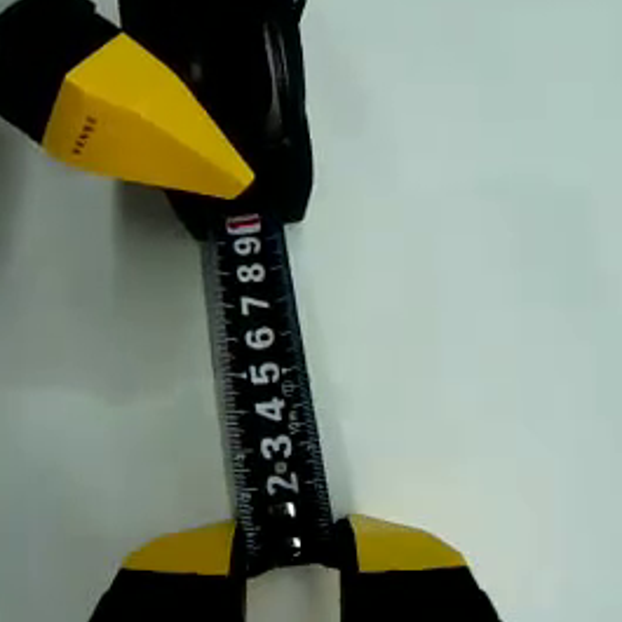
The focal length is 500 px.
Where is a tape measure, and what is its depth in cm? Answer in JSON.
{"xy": [278, 475], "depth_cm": 11.5}
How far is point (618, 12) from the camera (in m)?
0.204
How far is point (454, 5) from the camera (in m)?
0.201
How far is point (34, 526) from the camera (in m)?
0.125
